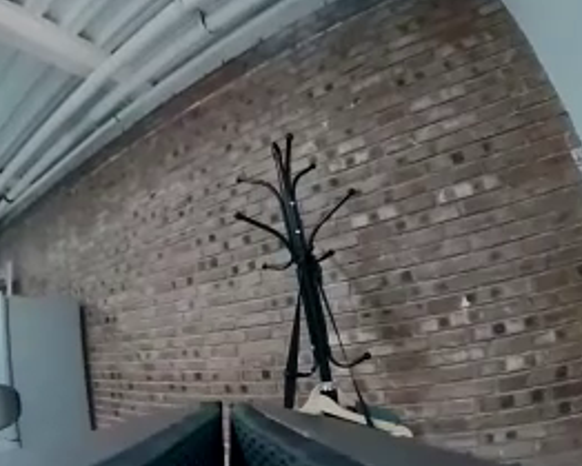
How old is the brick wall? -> Can't tell its age from a photo.
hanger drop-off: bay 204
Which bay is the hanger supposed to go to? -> It should go to bay 204.
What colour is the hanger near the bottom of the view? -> It's a pale cream or beige.
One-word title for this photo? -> Hooks
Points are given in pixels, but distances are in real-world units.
Could you work out the distance between the point at <109, 396> and the point at <374, 391>? -> 156cm.
If you measured straight from the point at <23, 367> to the coat rack near <300, 269> with a ruler, what would you get? -> 167cm.
